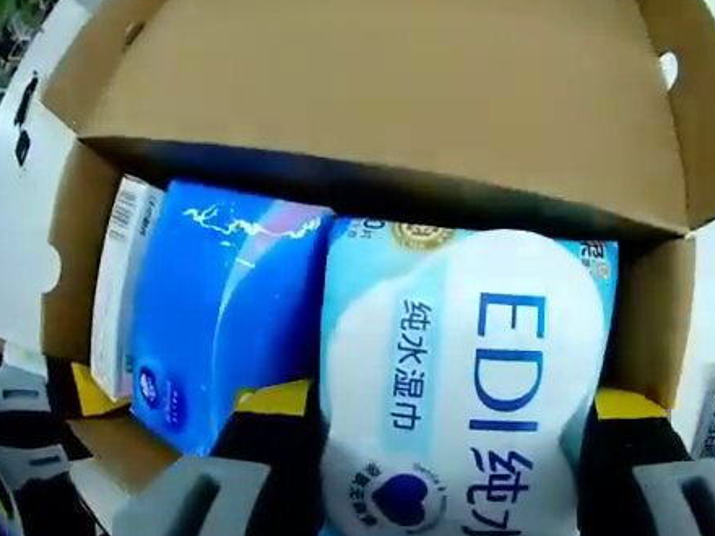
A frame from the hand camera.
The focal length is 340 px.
[request] How far does the camera sit from the point at <390, 427>? Round it.
[reply] approximately 3 inches
[request] Check whether the distance from the camera to the point at <530, 288> exceeds 7.3 inches. Yes or no?
[reply] no
[request] The point at <450, 192> to the point at <390, 427>, how far? Round it.
[reply] approximately 3 inches
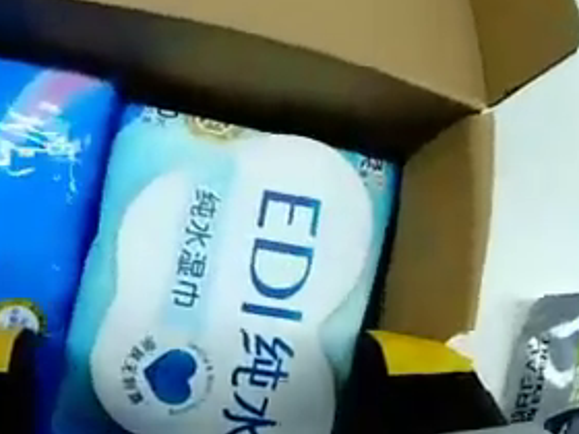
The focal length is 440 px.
[request] How far does the camera sit from the point at <462, 11>? Round it.
[reply] approximately 5 inches
[request] Check whether the distance from the camera to the point at <267, 104> exceeds 3 inches. Yes or no?
[reply] yes
[request] The point at <48, 60> to the point at <325, 329>, how far? Round it.
[reply] approximately 5 inches
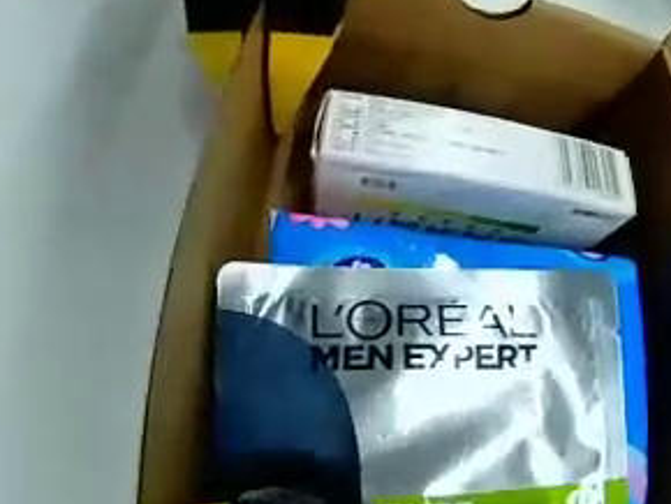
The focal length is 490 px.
[request] How far does the camera sit from the point at <429, 65>? Round it.
[reply] approximately 8 inches
[request] Check whether the distance from the camera to the point at <193, 297> exceeds 7.8 inches. Yes or no?
[reply] no
[request] The point at <297, 100> to the point at <424, 313>, how far? Round it.
[reply] approximately 4 inches
